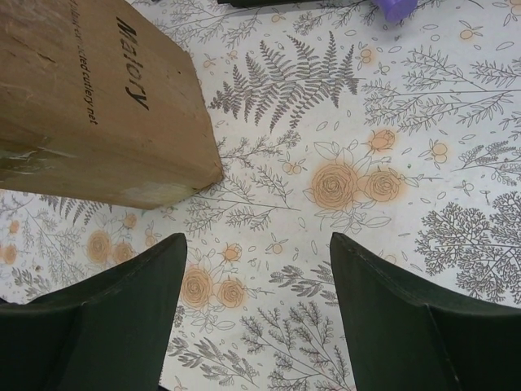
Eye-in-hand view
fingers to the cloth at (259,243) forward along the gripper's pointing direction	0.083 m
